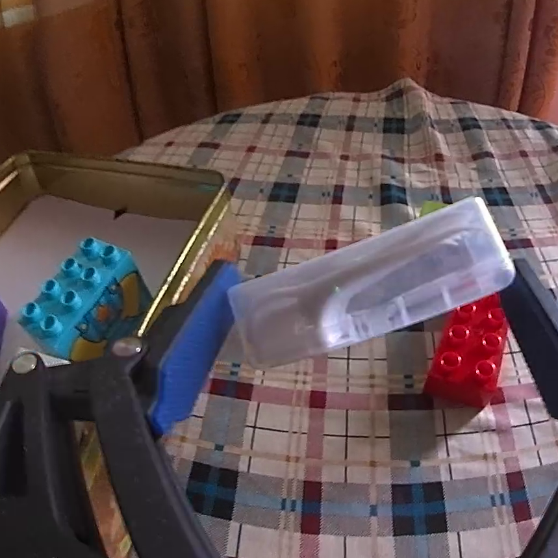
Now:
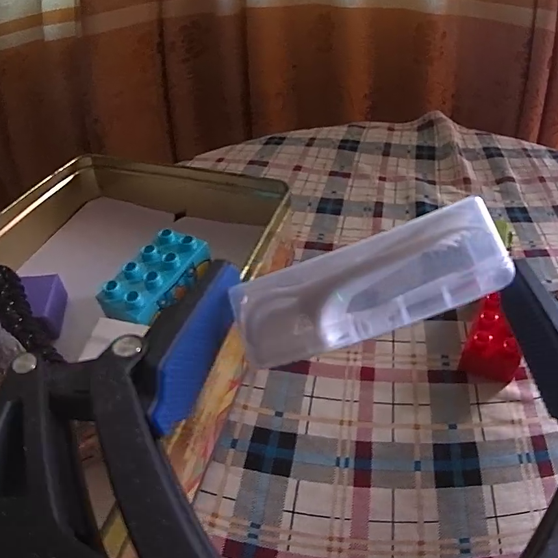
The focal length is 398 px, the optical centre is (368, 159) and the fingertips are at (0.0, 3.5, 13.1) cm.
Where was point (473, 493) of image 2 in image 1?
[437, 542]
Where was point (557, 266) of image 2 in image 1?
[541, 259]
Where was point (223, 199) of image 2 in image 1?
[161, 193]
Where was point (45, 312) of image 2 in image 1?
out of view
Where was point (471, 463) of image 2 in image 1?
[435, 507]
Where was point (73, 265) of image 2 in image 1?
[10, 277]
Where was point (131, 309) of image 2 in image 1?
[49, 337]
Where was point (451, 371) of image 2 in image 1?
[415, 395]
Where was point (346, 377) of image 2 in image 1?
[294, 404]
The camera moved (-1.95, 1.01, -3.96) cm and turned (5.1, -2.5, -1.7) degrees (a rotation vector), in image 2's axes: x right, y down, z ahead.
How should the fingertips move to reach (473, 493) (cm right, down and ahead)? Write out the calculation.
In image 1: (437, 542)
Lens distortion: too large to triangulate
Depth ≈ 12.1 cm
Right of the camera ≈ 4.5 cm
Down from the camera ≈ 14.3 cm
From the fingertips = (right, down, depth) - fingertips = (4.5, 14.3, 12.1) - (0.0, 3.5, 13.1) = (4.5, 10.8, -1.0) cm
Between the fingers? no
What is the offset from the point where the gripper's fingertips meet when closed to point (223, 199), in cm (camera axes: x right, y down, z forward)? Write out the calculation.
In image 1: (161, 193)
Lens distortion: too large to triangulate
Depth ≈ 27.3 cm
Right of the camera ≈ -10.5 cm
Down from the camera ≈ 2.8 cm
From the fingertips = (right, down, depth) - fingertips = (-10.5, 2.8, 27.3) - (0.0, 3.5, 13.1) = (-10.5, -0.7, 14.2) cm
Between the fingers? no
